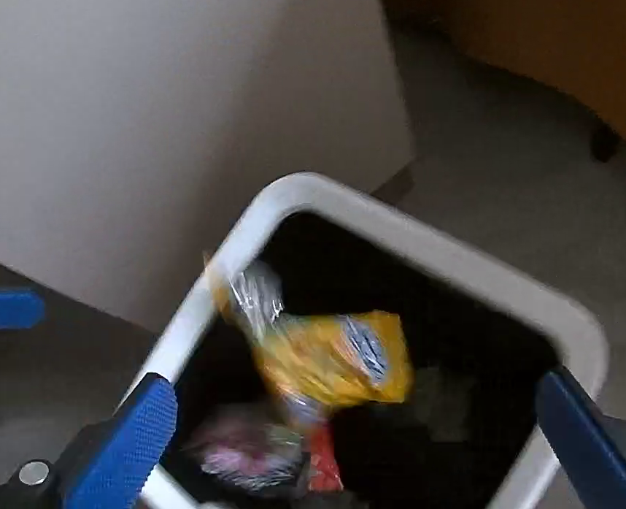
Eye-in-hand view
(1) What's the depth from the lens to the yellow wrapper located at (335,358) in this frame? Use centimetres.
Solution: 22.9 cm.
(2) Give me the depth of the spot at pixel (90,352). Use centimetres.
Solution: 62.2 cm.
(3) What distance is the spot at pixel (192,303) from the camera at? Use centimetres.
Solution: 24.1 cm.
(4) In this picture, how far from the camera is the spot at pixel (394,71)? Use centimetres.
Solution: 35.6 cm.
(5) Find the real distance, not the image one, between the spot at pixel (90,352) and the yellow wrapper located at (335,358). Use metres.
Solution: 0.539 m.
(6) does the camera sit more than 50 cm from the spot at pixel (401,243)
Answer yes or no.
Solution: No.
